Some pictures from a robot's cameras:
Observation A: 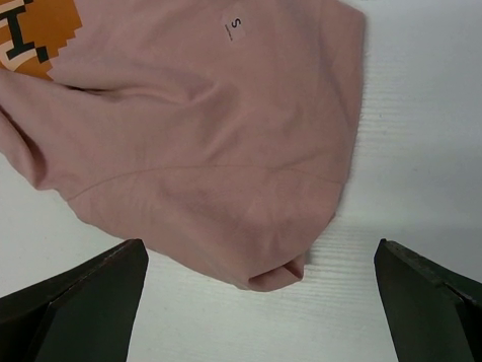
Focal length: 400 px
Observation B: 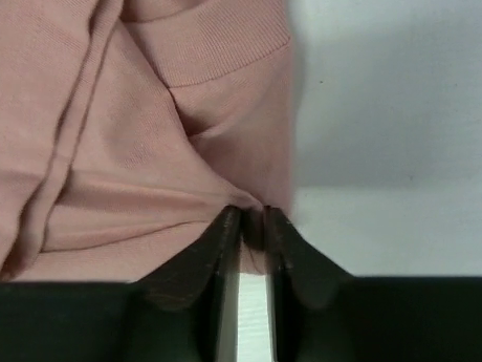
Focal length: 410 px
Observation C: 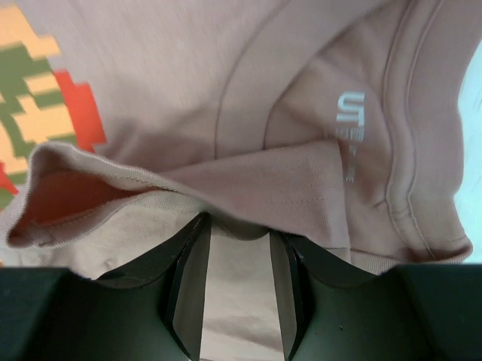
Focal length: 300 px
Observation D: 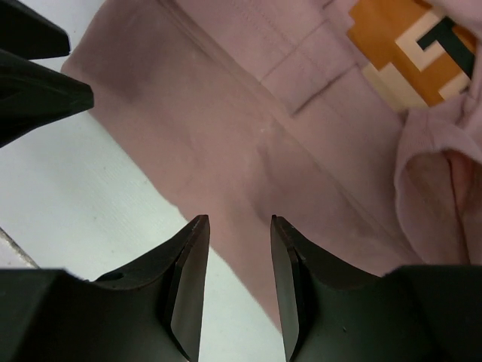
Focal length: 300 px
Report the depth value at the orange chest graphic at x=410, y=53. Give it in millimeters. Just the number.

148

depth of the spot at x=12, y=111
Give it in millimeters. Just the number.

125

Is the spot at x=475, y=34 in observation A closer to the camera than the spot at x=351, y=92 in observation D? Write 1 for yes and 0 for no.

0

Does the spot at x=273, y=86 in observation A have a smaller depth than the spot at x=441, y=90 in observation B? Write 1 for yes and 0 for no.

0

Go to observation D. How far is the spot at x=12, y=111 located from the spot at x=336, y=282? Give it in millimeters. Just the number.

142

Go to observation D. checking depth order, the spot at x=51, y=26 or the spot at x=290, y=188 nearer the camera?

spot at x=51, y=26

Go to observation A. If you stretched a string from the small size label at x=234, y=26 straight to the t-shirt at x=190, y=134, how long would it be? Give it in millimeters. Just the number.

79

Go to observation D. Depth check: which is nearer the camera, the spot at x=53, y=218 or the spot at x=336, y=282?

spot at x=336, y=282

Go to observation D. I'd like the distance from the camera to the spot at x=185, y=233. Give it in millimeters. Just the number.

114

